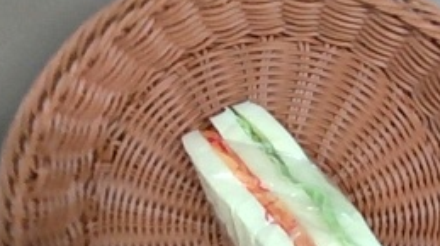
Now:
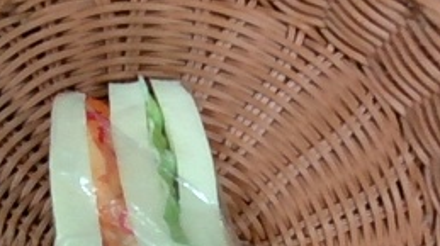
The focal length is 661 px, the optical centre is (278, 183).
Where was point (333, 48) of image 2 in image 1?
[329, 44]
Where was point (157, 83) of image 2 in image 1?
[238, 107]
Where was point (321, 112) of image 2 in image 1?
[337, 85]
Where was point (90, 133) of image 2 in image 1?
[216, 148]
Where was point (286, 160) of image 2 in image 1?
[328, 122]
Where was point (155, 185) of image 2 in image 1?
[268, 161]
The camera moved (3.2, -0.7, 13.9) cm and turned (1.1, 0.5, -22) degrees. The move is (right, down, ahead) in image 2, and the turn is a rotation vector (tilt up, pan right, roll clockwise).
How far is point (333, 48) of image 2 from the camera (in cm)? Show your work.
Same point in image 1: (329, 44)
Lens distortion: small
Corrected for the turn = (329, 44) rotated by (-1.1, -0.5, 22) degrees = (369, 85)
Shift in y = 85 - 48 = 37 px
Pixels from centre = 85 - 183 = -98 px
Depth = (focal length * move down - pixels from centre * move ahead) / shift = (661 * (-0.7) - (-98) * 13.9) / 37 = (-462.7 - (-1362.2)) / 37 = 899.5 / 37 = 24.3 cm
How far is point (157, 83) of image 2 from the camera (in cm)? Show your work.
Same point in image 1: (238, 107)
Lens distortion: small
Corrected for the turn = (238, 107) rotated by (-1.1, -0.5, 22) degrees = (261, 109)
Shift in x = 261 - 157 = 104 px
Pixels from centre = 261 - 278 = -17 px
Depth = (focal length * move right - pixels from centre * move ahead) / shift = (661 * 3.2 - (-17) * 13.9) / 104 = (2115.2 - (-236.3)) / 104 = 2351.5 / 104 = 22.6 cm
